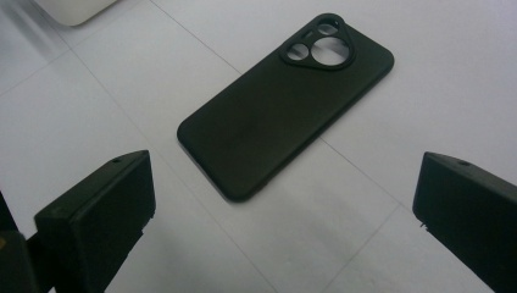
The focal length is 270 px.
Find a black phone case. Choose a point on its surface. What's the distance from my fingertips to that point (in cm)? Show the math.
Where the fingertips would meet: at (279, 161), depth: about 11.2 cm
Black phone case: at (255, 125), depth: about 19.1 cm
Ahead = object depth - fingertip depth = 19.1 - 11.2 = 7.9 cm
Right of the fingertips: about -1.1 cm
Down from the fingertips: about -2.2 cm
Total distance = sqrt(ahead^2 + right^2 + down^2) = sqrt(7.9^2 + (-1.1)^2 + (-2.2)^2) = 8.3 cm
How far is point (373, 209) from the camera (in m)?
0.17
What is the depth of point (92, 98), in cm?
23.1
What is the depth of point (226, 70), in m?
0.23
